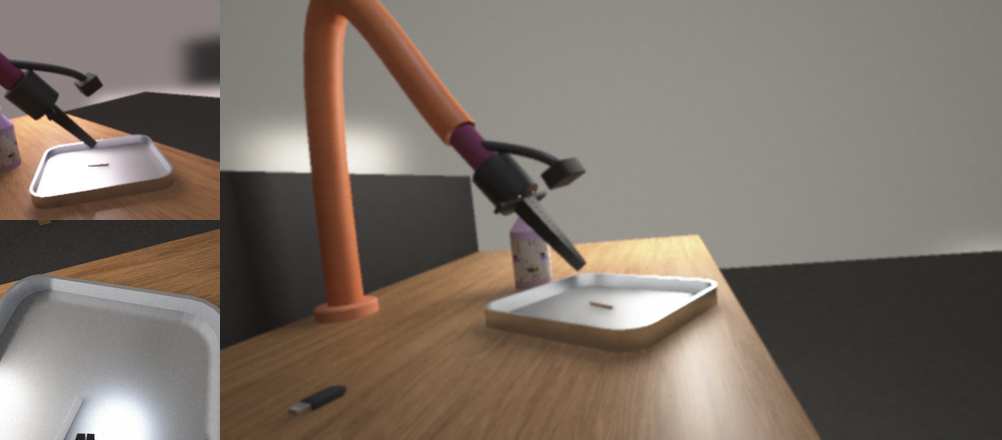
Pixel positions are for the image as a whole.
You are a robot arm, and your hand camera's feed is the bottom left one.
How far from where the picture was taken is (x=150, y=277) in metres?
0.233

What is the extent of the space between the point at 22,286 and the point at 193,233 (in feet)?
5.638

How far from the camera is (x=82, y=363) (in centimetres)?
18.5

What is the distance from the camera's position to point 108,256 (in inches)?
60.13

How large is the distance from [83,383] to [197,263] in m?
0.193

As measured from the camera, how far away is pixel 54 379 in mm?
180

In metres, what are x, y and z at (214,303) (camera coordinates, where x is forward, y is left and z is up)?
(0.209, -0.112, 0.028)

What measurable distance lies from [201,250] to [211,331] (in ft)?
0.390

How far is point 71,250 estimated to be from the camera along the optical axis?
159.8 cm

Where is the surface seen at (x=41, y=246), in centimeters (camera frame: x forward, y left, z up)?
(165.0, 58.6, 71.1)

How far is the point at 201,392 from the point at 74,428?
110mm

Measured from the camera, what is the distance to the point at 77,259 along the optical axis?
1540 millimetres

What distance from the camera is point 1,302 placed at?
0.202 m

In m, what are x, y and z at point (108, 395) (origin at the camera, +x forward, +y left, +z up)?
(0.169, 0.002, -0.057)

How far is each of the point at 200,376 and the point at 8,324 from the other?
0.661 feet

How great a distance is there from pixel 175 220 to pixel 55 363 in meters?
1.880

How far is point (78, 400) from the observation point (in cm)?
16.4

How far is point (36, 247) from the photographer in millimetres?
1652
